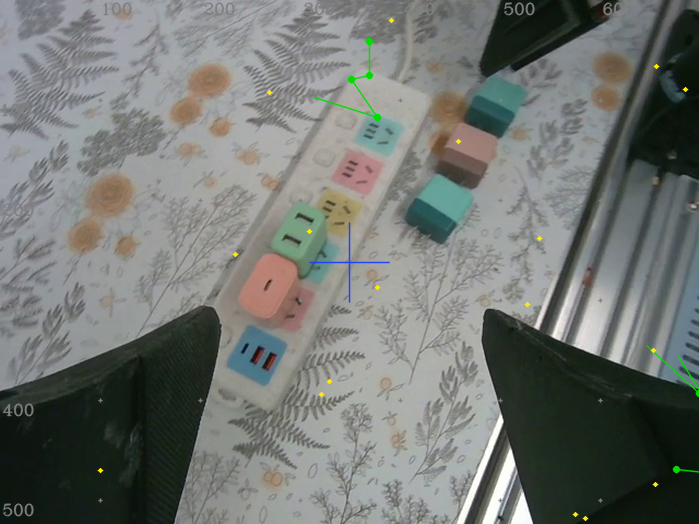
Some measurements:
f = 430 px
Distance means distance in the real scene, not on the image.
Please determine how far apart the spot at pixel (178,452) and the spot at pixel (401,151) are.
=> About 30.4 cm
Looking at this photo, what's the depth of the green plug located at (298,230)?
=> About 29.1 cm
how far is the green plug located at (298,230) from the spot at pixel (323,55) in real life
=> About 23.8 cm
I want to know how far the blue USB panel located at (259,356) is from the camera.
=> About 31.0 cm
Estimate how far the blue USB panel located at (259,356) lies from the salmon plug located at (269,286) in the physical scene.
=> About 6.0 cm
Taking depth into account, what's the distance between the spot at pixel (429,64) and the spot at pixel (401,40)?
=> About 4.1 cm
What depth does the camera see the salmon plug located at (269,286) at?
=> About 28.3 cm
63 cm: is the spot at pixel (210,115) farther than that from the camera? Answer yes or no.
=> No
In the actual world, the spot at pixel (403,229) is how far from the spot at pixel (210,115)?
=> About 21.6 cm
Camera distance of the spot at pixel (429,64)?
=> About 43.3 cm
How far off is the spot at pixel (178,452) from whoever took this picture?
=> About 11.5 cm
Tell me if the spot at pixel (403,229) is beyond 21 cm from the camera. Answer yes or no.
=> Yes
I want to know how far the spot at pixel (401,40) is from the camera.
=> About 44.2 cm
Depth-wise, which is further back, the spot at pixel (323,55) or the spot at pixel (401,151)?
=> The spot at pixel (323,55)
